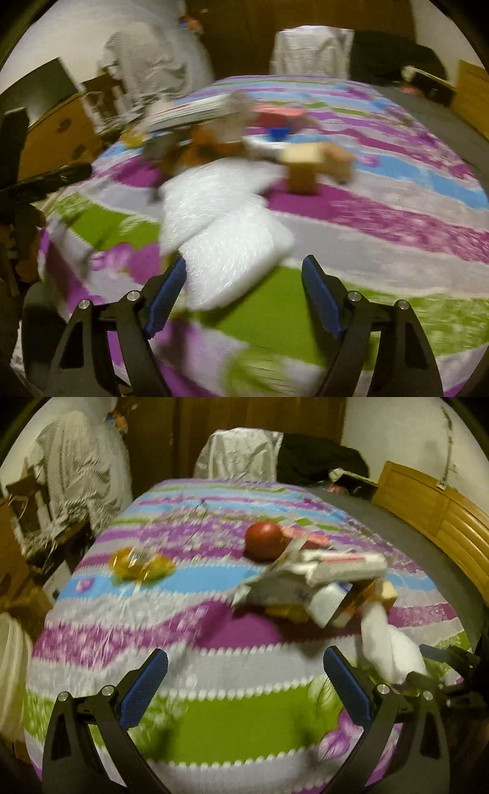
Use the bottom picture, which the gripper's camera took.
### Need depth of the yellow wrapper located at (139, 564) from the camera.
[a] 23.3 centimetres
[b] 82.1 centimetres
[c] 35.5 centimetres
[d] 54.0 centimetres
[a] 23.3 centimetres

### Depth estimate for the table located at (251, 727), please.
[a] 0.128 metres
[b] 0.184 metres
[a] 0.128 metres

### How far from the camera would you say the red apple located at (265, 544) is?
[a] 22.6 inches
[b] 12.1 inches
[b] 12.1 inches

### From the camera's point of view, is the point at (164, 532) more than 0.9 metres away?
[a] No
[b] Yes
[a] No

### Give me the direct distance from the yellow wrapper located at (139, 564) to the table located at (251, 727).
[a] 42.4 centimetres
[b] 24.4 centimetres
[b] 24.4 centimetres

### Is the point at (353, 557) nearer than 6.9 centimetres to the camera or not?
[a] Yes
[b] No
[b] No

